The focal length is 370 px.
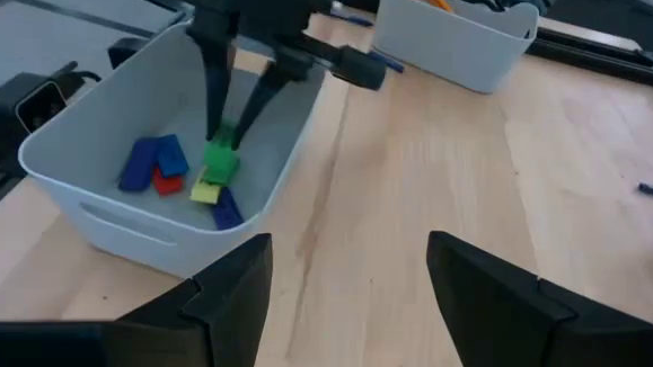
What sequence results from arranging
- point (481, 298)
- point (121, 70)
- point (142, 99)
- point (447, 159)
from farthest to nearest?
point (447, 159) > point (142, 99) > point (121, 70) > point (481, 298)

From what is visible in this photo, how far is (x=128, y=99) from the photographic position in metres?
0.271

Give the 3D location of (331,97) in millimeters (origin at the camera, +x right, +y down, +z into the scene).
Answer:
(5, -98, 415)

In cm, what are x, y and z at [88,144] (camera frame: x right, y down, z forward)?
(-16.3, -2.7, 24.2)

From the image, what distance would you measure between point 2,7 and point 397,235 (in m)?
2.604

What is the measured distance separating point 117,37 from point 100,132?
2.035 meters

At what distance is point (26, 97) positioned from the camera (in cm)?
25.7

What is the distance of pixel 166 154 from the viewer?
0.294m

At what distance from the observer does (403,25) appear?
46.1 centimetres

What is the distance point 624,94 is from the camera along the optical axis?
1.826 ft

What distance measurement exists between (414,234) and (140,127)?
0.245 meters

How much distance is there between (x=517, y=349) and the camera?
0.220ft

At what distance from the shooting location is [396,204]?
0.326 metres

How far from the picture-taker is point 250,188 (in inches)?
11.98

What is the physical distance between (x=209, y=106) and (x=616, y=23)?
201.2 cm

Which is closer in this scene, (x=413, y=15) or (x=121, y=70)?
(x=121, y=70)

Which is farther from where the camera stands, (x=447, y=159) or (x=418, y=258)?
(x=447, y=159)

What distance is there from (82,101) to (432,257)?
0.775 ft

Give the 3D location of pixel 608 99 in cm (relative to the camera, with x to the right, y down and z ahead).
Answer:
(40.6, -12.1, 53.4)

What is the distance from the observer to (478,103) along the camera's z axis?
0.464 m

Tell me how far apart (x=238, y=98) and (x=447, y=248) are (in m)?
0.258

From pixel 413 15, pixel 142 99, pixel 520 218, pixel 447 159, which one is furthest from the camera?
pixel 413 15

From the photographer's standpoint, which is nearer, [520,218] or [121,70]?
[121,70]
